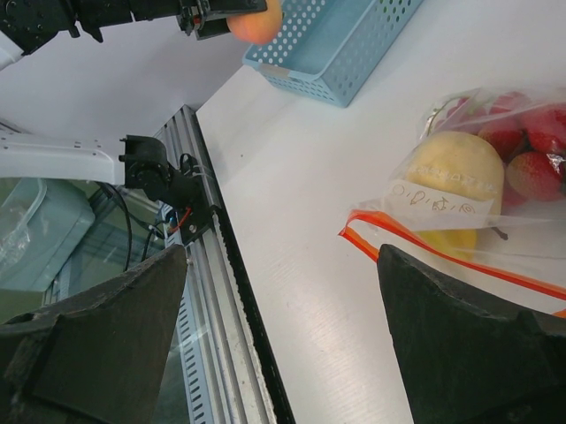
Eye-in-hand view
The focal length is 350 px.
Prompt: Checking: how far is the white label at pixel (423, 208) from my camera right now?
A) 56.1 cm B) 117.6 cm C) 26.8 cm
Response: C)

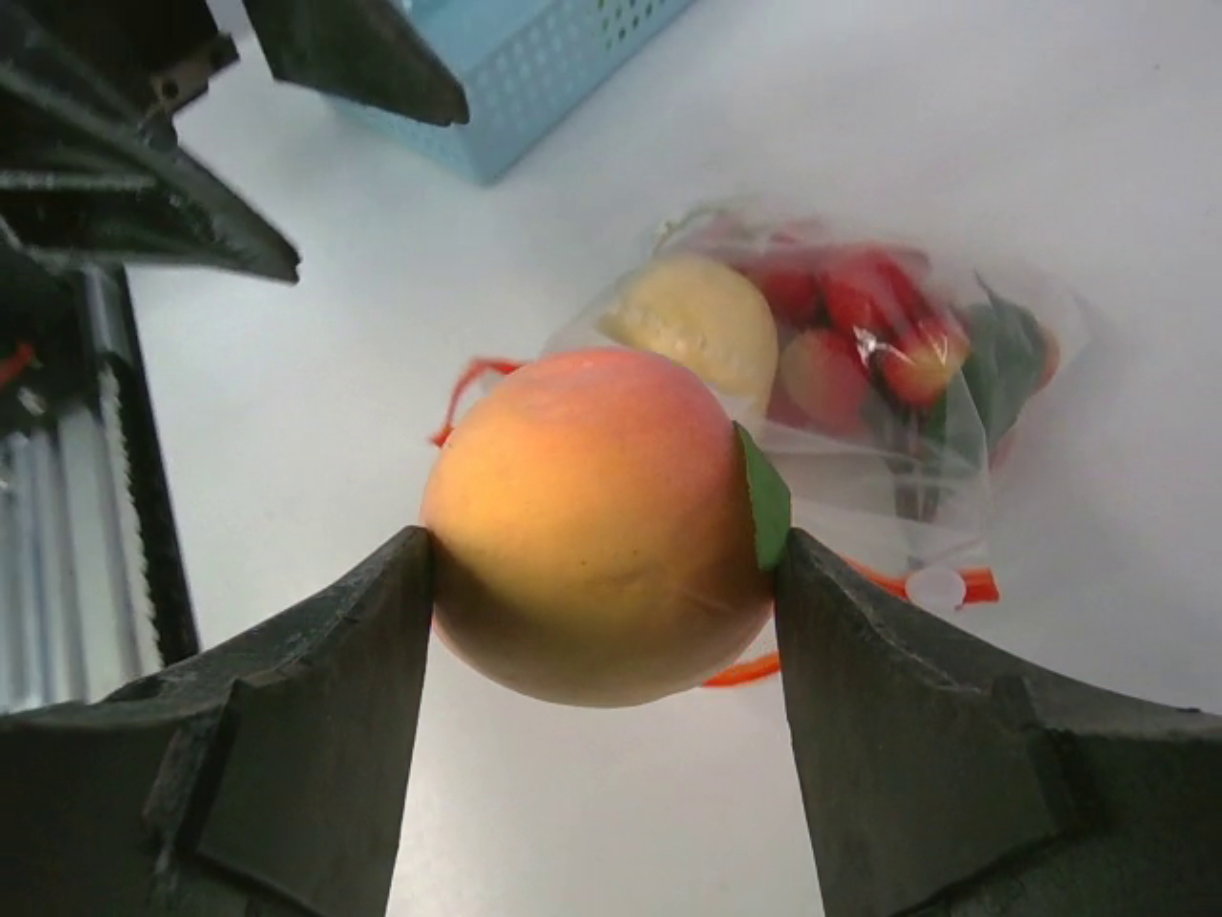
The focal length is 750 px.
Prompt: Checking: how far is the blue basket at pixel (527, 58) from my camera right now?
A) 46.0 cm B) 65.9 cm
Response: A)

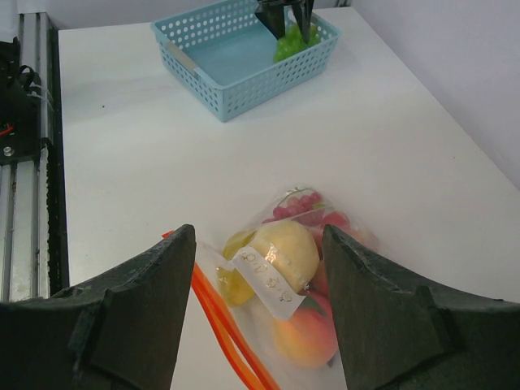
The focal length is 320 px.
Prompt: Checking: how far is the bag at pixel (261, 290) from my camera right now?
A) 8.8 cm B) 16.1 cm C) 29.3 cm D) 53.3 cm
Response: C)

